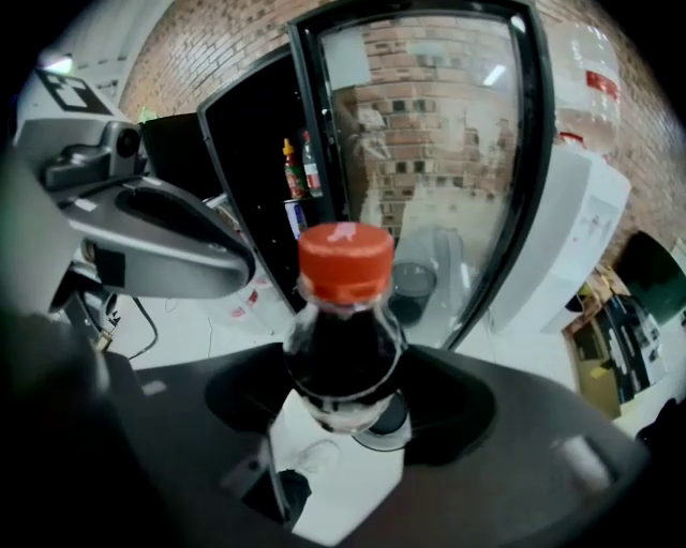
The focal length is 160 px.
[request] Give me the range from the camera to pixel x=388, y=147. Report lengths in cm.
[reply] 53.5
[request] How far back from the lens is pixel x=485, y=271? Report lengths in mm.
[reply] 282
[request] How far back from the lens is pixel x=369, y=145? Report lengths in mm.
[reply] 546
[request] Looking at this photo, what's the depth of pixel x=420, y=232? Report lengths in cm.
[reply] 73.1
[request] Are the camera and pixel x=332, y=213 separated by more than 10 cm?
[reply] Yes.
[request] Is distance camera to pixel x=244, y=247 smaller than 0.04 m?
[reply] No.
